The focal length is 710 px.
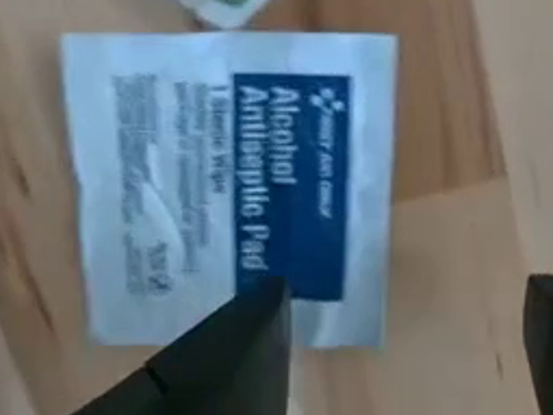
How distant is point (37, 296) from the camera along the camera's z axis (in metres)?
0.121

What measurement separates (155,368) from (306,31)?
0.057 meters

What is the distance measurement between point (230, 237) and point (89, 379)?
36mm

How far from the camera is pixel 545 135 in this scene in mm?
111

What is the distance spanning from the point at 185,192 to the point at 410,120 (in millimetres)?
38

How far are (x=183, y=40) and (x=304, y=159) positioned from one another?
1.03 inches

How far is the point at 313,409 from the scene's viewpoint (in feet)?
0.411

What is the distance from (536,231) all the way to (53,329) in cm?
8.3

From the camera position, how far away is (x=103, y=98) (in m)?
0.109

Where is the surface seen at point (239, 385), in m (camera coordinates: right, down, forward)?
(-0.004, 0.019, 0.076)

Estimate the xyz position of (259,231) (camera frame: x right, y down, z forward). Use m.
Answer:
(-0.002, 0.004, 0.115)

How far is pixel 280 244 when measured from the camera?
11.6 centimetres

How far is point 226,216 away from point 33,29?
0.041m

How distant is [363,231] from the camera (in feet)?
0.379

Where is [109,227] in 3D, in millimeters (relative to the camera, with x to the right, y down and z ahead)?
(-26, 3, 114)

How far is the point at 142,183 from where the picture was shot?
112mm

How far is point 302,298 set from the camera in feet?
0.390

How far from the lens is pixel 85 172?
0.369ft
